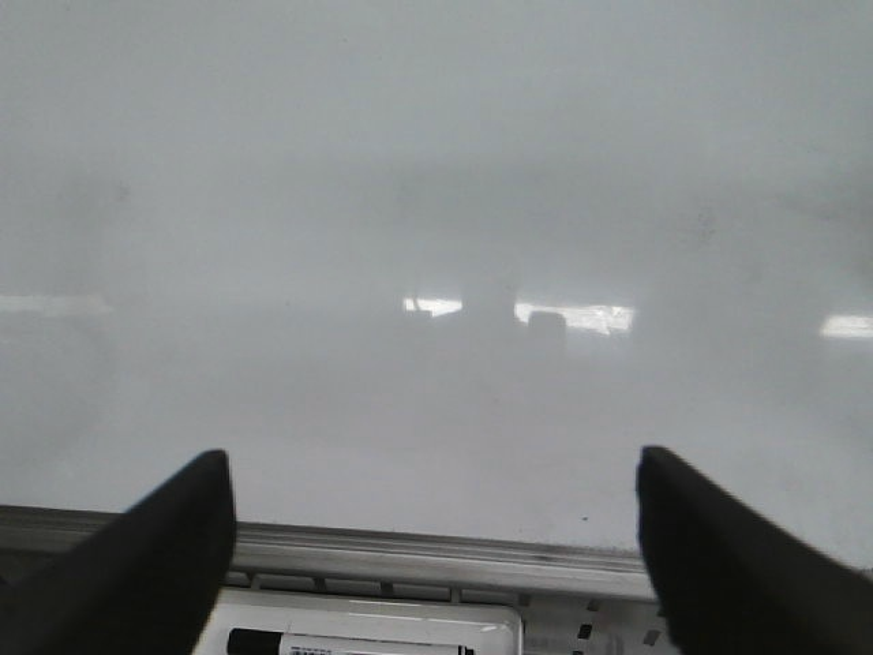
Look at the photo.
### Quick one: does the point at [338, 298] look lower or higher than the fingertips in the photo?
higher

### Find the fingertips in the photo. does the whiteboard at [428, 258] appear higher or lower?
higher

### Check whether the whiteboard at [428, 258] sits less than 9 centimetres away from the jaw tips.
nope

